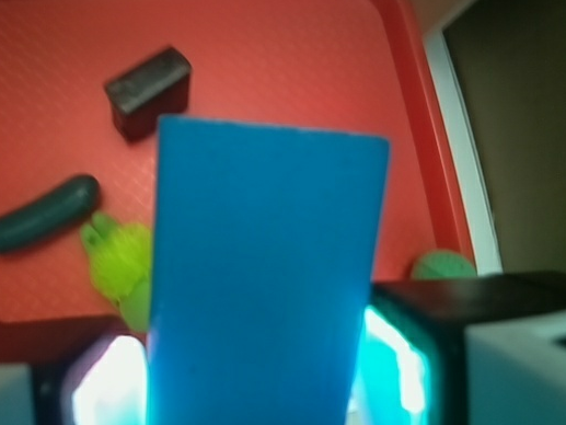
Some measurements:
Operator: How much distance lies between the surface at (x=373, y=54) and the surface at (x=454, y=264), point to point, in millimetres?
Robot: 173
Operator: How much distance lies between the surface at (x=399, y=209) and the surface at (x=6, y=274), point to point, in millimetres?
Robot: 274
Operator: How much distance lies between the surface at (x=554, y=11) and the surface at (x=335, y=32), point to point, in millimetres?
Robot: 150
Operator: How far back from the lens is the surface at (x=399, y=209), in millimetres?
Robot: 282
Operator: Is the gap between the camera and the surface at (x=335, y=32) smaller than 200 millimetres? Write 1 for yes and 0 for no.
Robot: 0
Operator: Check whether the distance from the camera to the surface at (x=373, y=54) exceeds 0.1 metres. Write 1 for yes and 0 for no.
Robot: 1
